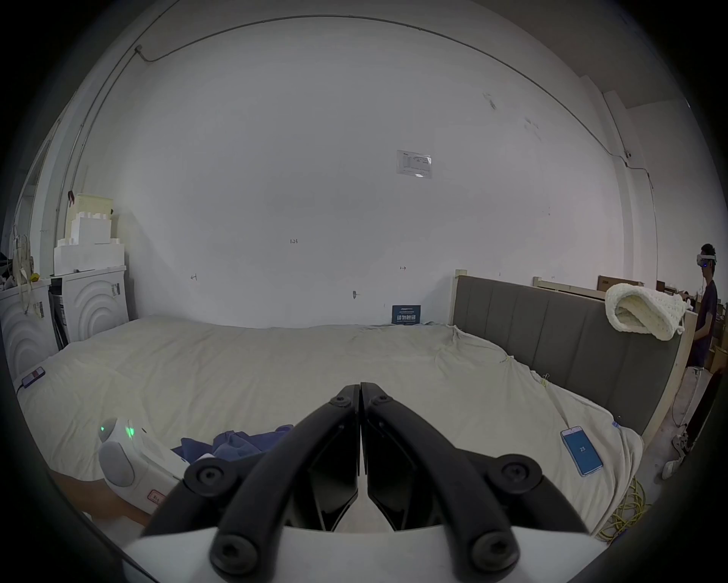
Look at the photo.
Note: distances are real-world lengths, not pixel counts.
As the crow flies, point column 373, row 256 to point column 456, row 434 is 95.5 cm.
The camera is separated from point column 294, row 387 by 55.8 cm.
Point column 487, row 409 appears at a camera distance of 44.7 cm.
The estimated depth of point column 374, row 344 from the camera is 90.0 cm.
From the viewpoint of this photo, point column 456, row 434 is 38.2 cm away.
The picture puts point column 342, row 145 at a depth of 104.3 cm.
